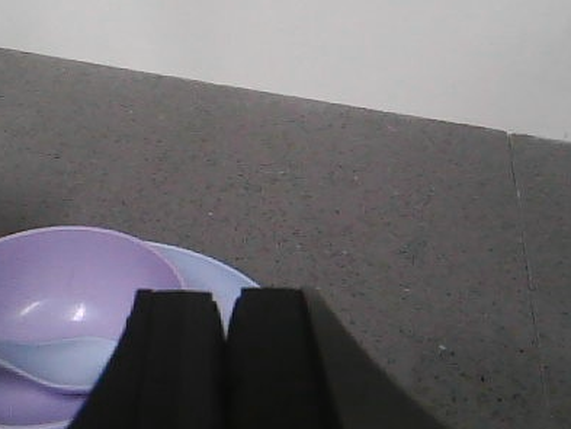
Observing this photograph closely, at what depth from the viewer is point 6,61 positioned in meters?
0.700

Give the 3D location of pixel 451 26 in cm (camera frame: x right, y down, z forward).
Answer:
(14.2, -16.1, 62.6)

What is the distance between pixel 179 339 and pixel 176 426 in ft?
0.058

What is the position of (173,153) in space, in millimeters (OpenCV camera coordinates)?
(-91, -50, 586)

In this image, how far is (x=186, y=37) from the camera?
68.3 cm

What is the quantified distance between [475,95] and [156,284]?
387 millimetres

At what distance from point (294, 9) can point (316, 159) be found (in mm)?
148

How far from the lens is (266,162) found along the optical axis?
0.588m

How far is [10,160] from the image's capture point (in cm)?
55.7

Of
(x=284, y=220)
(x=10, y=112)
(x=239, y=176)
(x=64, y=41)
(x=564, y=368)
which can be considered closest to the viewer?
(x=564, y=368)

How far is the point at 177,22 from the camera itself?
0.676 meters

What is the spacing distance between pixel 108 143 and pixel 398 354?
298 mm

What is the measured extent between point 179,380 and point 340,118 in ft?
1.919

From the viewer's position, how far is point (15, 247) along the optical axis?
0.390 metres

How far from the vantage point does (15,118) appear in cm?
61.0

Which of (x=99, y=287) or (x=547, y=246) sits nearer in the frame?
(x=99, y=287)

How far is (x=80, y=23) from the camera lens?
2.290 ft

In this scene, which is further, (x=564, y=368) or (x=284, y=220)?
(x=284, y=220)

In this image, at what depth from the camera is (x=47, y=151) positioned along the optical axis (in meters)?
0.571

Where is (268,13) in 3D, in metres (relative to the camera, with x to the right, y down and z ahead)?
(-0.015, -0.184, 0.653)

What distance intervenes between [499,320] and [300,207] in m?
0.157

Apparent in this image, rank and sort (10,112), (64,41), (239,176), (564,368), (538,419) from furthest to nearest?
(64,41)
(10,112)
(239,176)
(564,368)
(538,419)

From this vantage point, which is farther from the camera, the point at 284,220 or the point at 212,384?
the point at 284,220
